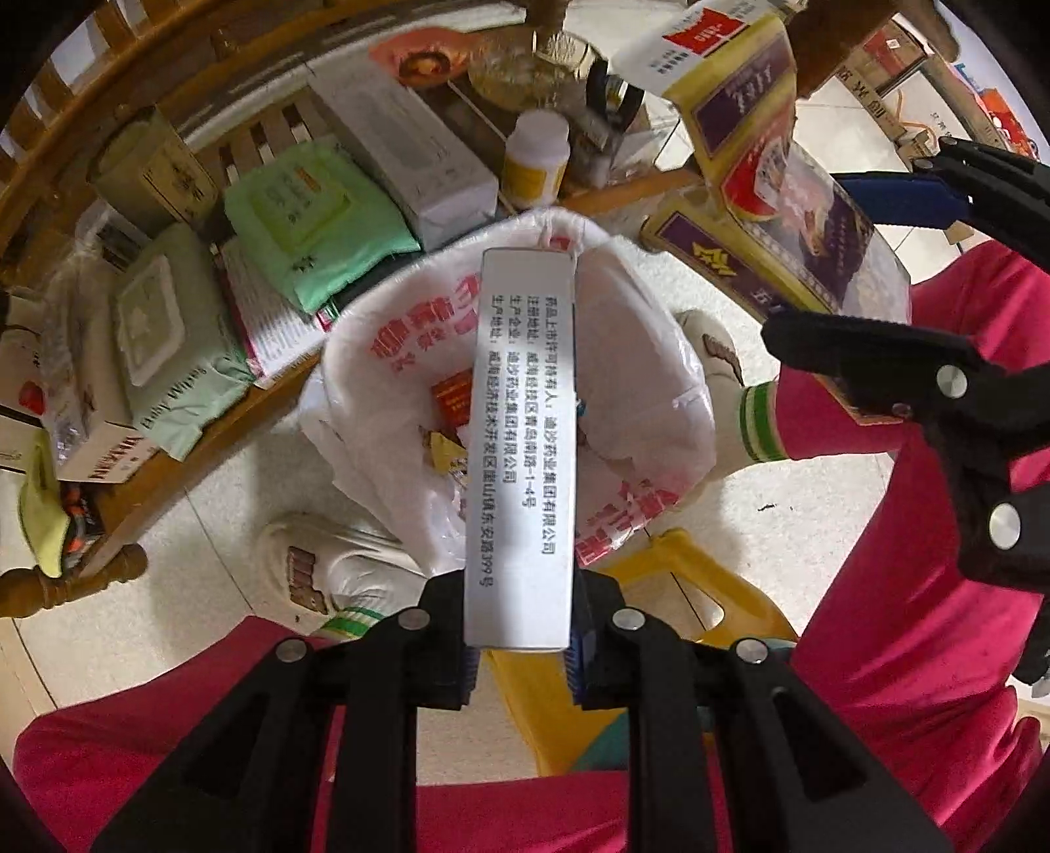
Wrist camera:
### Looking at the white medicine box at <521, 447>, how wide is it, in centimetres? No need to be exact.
About 2 centimetres, judging by the image.

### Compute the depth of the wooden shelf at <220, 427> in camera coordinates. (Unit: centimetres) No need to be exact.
Its depth is about 26 centimetres.

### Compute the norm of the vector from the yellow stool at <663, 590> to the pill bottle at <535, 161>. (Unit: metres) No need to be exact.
They're about 0.46 metres apart.

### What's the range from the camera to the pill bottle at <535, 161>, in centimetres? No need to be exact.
The camera is 24 centimetres from the pill bottle at <535, 161>.

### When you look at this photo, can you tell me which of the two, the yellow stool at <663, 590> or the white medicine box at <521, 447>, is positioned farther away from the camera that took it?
I'd go with the yellow stool.

